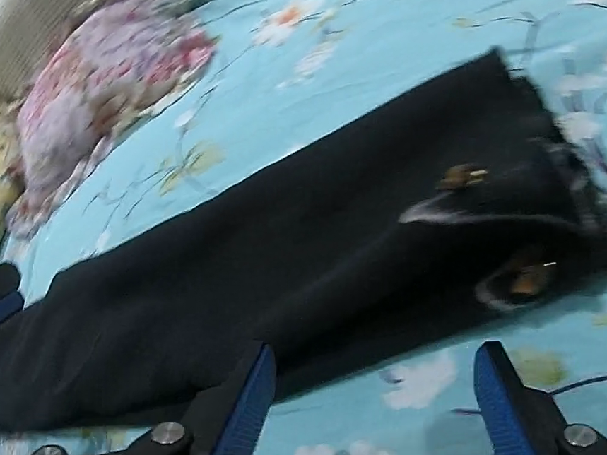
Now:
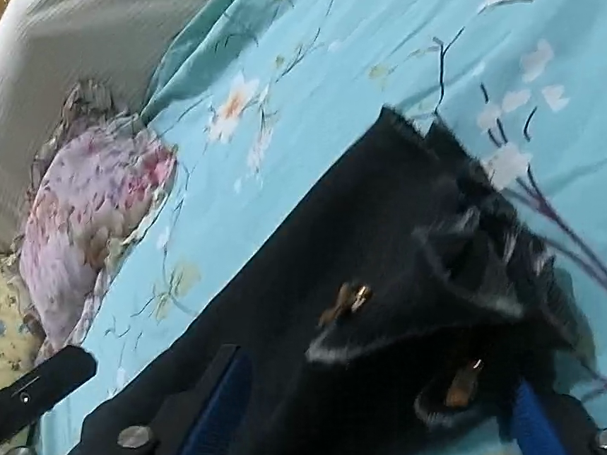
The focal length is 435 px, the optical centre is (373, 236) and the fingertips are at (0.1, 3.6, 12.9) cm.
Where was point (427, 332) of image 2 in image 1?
[530, 218]
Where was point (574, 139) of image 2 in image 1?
out of view
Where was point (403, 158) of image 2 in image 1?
[499, 93]
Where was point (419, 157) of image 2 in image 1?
[514, 96]
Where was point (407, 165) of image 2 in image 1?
[499, 100]
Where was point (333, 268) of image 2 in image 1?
[405, 170]
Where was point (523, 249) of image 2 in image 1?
[590, 188]
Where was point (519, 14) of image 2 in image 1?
out of view
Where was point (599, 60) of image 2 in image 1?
out of view
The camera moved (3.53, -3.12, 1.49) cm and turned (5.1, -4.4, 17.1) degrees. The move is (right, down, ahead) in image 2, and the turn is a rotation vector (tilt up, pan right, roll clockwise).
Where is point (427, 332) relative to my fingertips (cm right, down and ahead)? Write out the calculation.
In image 1: (530, 218)
Lens distortion: small
With the camera's turn undone = (530, 218) rotated by (-5.1, 4.4, -17.1) degrees = (561, 205)
Disparity in x = 561 - 427 = 134 px
Pixels from centre = 561 - 373 = 188 px
Depth = (focal length * move right - pixels from centre * move ahead) / disparity = (435 * 3.53 - 188 * 1.49) / 134 = (1535.55 - 280.12) / 134 = 1255.43 / 134 = 9.4 cm
Right of the camera = (x - centre x) * depth / focal length = (427 - 373) * 9.4 / 435 = 1.2 cm
Down from the camera = (y - centre y) * depth / focal length = (332 - 236) * 9.4 / 435 = 2.1 cm
Offset = (right, down, depth) - fingertips = (1.2, 2.1, 9.4) - (0.1, 3.6, 12.9) = (1.1, -1.5, -3.5) cm
Between the fingers? no
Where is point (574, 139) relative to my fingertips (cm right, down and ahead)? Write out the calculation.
In image 1: out of view, so can't triangulate
Depth by eye ~ 12.7 cm
Right of the camera ~ 6.5 cm
Down from the camera ~ -3.1 cm
Offset = (right, down, depth) - fingertips = (6.5, -3.1, 12.7) - (0.1, 3.6, 12.9) = (6.4, -6.7, -0.2) cm
Between the fingers? no
